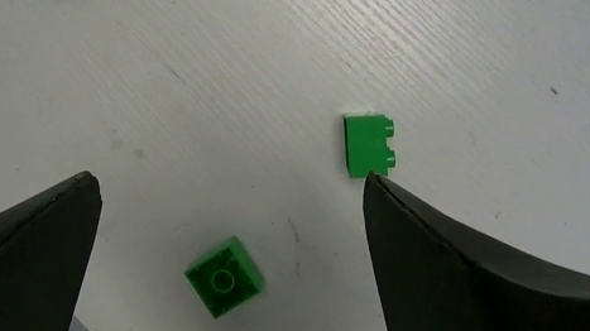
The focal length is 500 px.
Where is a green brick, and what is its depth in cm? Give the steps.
Location: (224, 276)
Edges: (199, 294), (252, 260)
Size in pixels = sqrt((252 - 199)^2 + (294 - 260)^2) = 63 px
True size ≈ 3.6 cm
Depth = focal length * true size / size in pixels = 500 * 3.6 / 63 = 28.6 cm
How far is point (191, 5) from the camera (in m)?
0.287
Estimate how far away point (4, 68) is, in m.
0.305
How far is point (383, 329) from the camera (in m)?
0.288
